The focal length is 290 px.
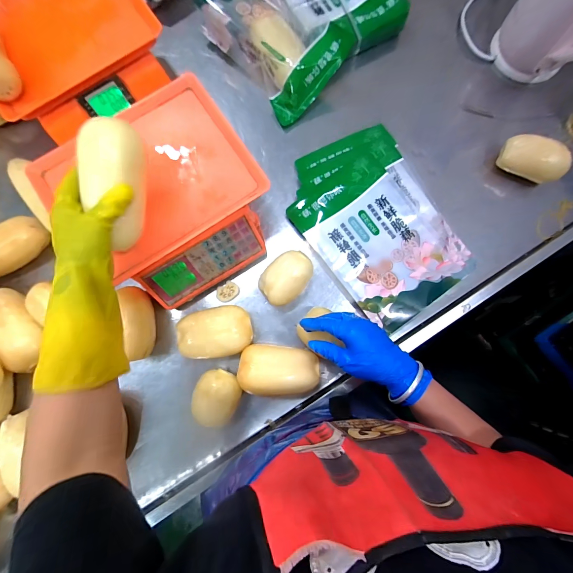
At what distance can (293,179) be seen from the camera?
564mm

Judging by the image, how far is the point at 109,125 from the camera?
331mm

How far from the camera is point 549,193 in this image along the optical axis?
0.55 meters

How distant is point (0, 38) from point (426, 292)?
78.5cm

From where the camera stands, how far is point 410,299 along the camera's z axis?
518 millimetres

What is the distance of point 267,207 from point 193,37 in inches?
15.45

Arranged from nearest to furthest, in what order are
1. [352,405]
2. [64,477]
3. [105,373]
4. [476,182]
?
[64,477] → [105,373] → [352,405] → [476,182]

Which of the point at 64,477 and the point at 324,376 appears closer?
the point at 64,477

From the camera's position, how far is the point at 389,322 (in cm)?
50.9

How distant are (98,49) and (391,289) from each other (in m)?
0.62

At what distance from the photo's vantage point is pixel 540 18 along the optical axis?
1.570 feet

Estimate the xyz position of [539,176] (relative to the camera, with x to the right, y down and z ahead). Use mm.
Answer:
(432, -187, 497)

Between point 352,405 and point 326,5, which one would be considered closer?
point 352,405

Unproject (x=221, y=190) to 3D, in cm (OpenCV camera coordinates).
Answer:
(-9.8, -14.5, 44.0)

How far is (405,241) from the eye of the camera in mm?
530

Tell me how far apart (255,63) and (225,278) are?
41.1 centimetres

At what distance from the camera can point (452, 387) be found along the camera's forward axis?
0.81 metres

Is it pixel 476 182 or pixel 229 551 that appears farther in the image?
pixel 476 182

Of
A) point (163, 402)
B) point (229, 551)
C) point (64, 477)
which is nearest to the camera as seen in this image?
point (229, 551)

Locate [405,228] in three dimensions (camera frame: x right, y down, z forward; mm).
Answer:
(218, -107, 532)

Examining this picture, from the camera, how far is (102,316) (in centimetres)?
32.4

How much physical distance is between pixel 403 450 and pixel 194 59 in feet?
2.46

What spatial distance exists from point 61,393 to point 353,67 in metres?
0.74
